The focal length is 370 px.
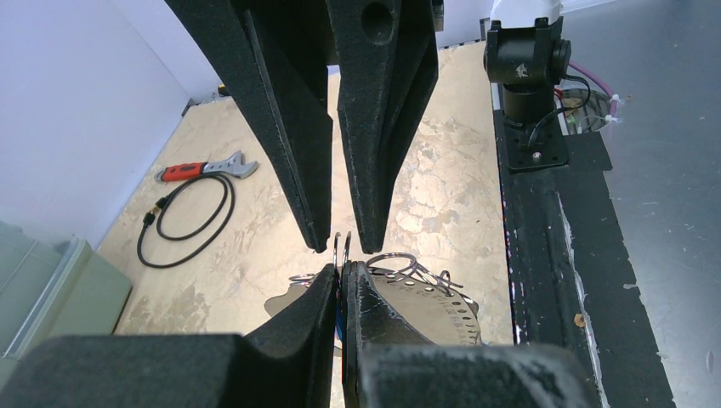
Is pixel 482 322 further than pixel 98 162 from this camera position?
No

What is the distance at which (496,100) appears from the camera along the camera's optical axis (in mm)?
559

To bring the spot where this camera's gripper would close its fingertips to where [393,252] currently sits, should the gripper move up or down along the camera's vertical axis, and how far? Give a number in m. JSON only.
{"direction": "down", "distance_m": 0.032}

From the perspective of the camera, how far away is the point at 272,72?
0.101 metres

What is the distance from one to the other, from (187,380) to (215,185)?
0.689 m

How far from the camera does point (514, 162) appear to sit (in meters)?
0.464

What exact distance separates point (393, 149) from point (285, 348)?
0.264 ft

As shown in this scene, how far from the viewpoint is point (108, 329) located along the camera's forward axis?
51.5 cm

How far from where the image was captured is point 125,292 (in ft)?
1.816

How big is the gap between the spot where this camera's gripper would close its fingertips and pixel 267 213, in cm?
45.1

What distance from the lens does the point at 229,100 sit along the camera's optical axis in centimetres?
85.5

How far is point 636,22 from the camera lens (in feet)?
1.817

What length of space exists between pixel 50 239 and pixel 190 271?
17.5 cm

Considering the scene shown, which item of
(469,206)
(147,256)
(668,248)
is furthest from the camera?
(147,256)

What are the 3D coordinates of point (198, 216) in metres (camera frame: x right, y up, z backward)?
(-0.290, -0.016, -0.629)

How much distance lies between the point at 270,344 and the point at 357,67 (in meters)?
0.069

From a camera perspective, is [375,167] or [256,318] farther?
[256,318]

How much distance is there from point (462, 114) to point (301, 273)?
0.341m

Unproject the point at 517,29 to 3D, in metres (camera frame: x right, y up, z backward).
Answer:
(0.162, 0.191, -0.388)

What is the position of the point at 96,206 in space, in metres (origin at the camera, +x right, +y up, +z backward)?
(-0.529, 0.000, -0.708)

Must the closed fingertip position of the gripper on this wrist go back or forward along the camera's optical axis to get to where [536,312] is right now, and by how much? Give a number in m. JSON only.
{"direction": "forward", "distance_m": 0.207}

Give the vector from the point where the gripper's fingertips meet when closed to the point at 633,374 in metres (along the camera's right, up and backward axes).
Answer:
(0.229, -0.114, -0.150)

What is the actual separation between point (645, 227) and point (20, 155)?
0.896m

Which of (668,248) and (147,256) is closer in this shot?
(668,248)

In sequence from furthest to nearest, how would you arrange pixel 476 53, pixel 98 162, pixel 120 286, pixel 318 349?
1. pixel 98 162
2. pixel 476 53
3. pixel 120 286
4. pixel 318 349

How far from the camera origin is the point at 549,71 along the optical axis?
15.88 inches

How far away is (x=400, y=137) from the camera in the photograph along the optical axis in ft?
0.428
